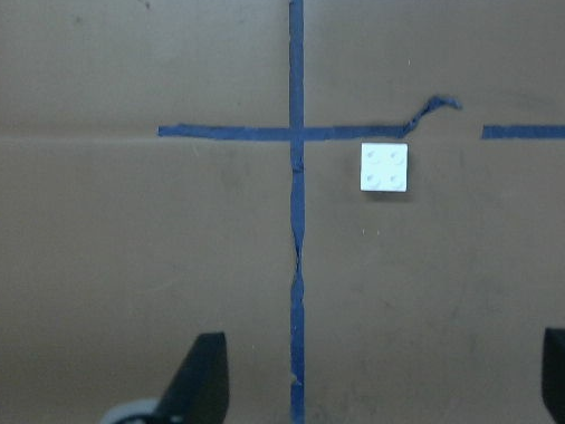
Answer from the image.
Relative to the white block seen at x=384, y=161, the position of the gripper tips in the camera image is lower.
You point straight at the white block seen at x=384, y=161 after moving 15 millimetres to the right and 32 millimetres up.
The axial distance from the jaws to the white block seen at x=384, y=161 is 200 millimetres.
